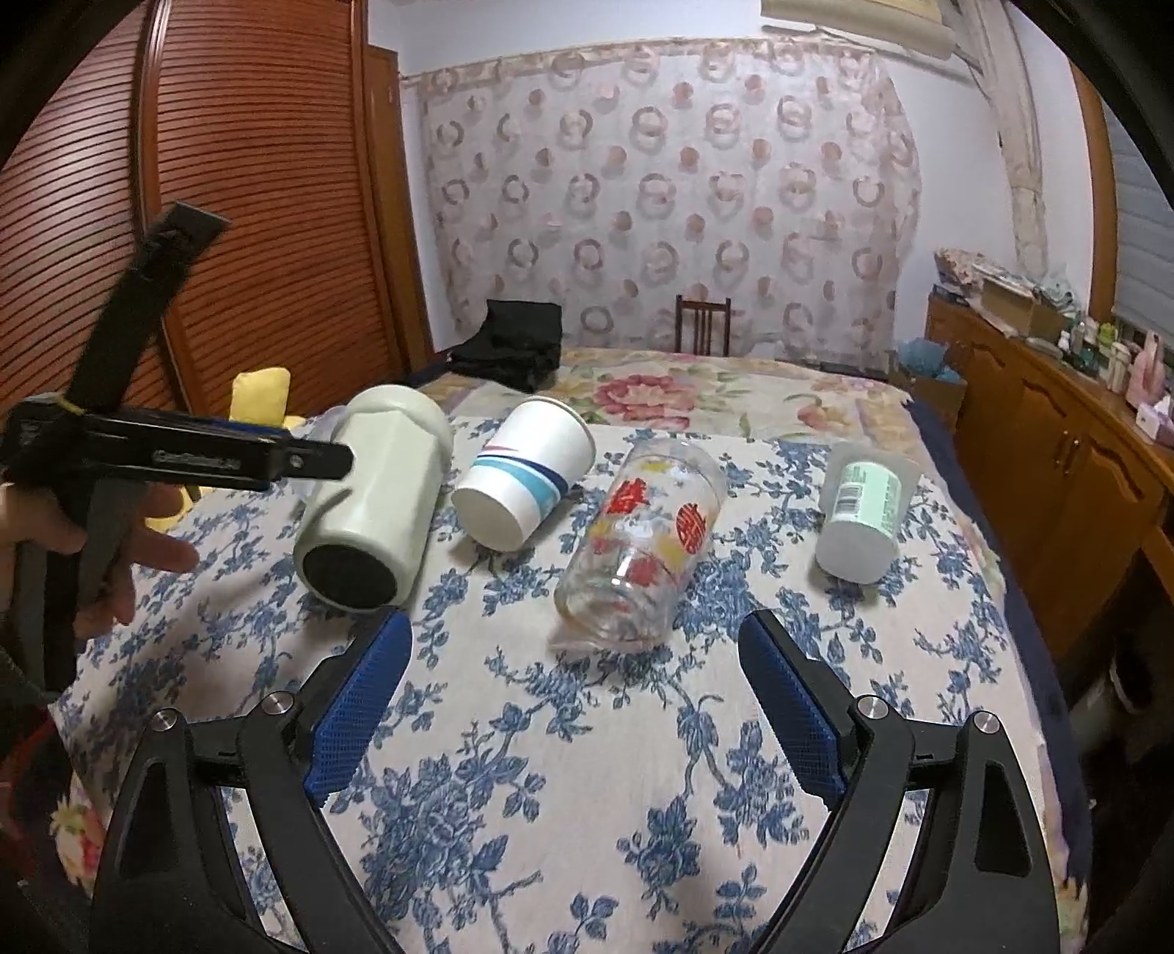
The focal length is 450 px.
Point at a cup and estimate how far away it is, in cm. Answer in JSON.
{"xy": [544, 448], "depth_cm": 27.0}
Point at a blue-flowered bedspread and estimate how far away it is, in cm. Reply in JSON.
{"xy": [536, 800], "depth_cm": 14.8}
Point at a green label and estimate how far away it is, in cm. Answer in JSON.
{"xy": [870, 488], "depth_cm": 21.6}
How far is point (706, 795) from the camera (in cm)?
14.3
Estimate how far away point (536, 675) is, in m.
0.20
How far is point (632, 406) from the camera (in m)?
1.08
